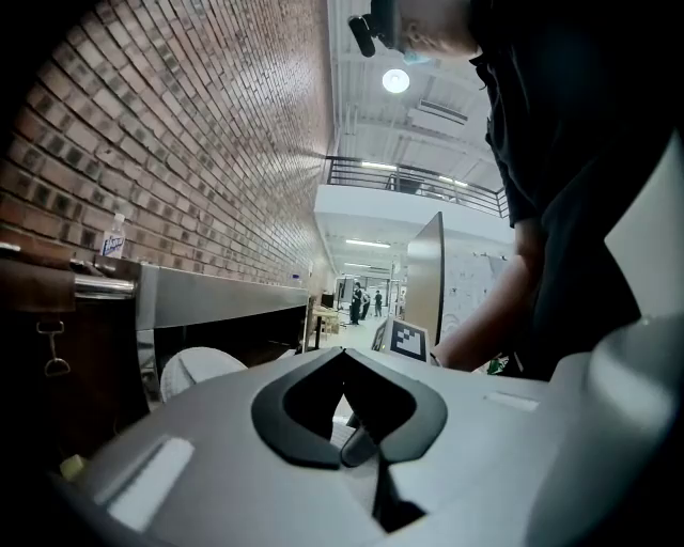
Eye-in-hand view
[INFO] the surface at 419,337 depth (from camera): 8.0 inches.
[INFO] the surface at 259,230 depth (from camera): 45.6 inches.
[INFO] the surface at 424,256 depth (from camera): 58.2 inches.
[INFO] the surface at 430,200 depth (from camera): 110.1 inches.
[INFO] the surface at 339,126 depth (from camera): 137.7 inches.
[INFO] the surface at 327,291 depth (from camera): 206.0 inches.
